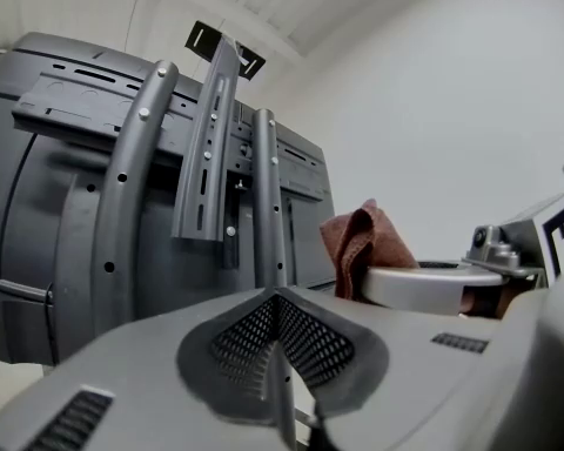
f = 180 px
> How far does the camera sit from the spot at pixel (309, 149)? Roughly is fine.
Looks like 676 mm.
> For this image, determine the depth of the spot at pixel (355, 200). Roughly is fine.
Looks like 856 mm.
> How far off is the spot at pixel (260, 102) from whoever took this picture? Roughly is fine.
Estimated at 1585 mm.
> Could you estimate how far the spot at pixel (420, 227) is from the camera? Roughly is fine.
It's roughly 649 mm from the lens.
